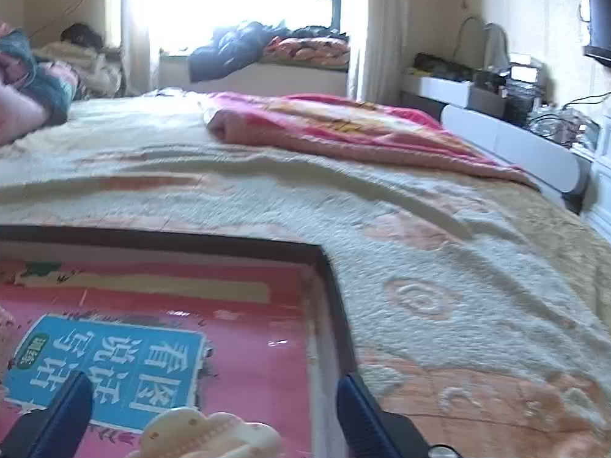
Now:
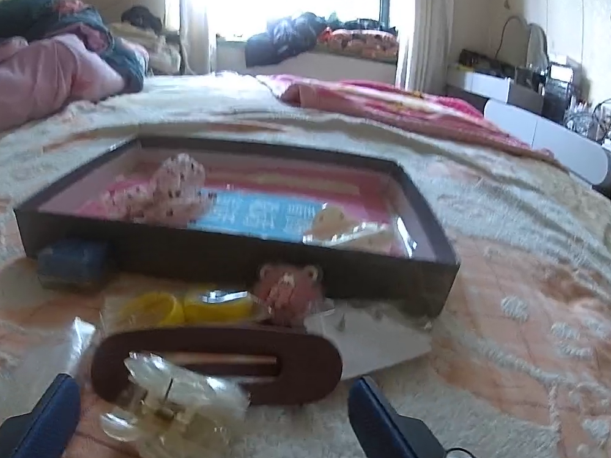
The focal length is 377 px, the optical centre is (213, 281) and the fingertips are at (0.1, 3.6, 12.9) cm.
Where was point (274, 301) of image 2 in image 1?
out of view
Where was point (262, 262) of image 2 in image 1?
out of view
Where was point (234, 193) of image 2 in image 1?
[85, 322]
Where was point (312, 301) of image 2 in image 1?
out of view
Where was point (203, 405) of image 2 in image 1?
out of view
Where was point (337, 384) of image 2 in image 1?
out of view
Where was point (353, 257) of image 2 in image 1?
out of view
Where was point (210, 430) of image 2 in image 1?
out of view
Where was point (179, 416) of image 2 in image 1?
out of view
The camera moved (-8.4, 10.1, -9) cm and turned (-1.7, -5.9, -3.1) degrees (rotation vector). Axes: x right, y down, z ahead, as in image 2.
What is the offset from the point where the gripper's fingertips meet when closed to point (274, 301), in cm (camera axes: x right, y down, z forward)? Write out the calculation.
Same point in image 1: out of view, so can't triangulate
Depth by eye ≈ 18.6 cm
Right of the camera = (x − centre x) × depth / focal length = (274 − 213) × 18.6 / 377 = 3.0 cm
Down from the camera = (y − centre y) × depth / focal length = (301 − 281) × 18.6 / 377 = 1.0 cm
From the fingertips = (right, down, depth) − fingertips = (3.0, 1.0, 18.6) − (0.1, 3.6, 12.9) = (2.9, -2.6, 5.7) cm
Between the fingers? no
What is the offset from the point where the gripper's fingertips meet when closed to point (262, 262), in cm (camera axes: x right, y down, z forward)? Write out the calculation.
Same point in image 1: out of view, so can't triangulate
Depth by eye ≈ 21.2 cm
Right of the camera = (x − centre x) × depth / focal length = (262 − 213) × 21.2 / 377 = 2.8 cm
Down from the camera = (y − centre y) × depth / focal length = (262 − 281) × 21.2 / 377 = -1.1 cm
From the fingertips = (right, down, depth) − fingertips = (2.8, -1.1, 21.2) − (0.1, 3.6, 12.9) = (2.7, -4.7, 8.3) cm
Between the fingers? no
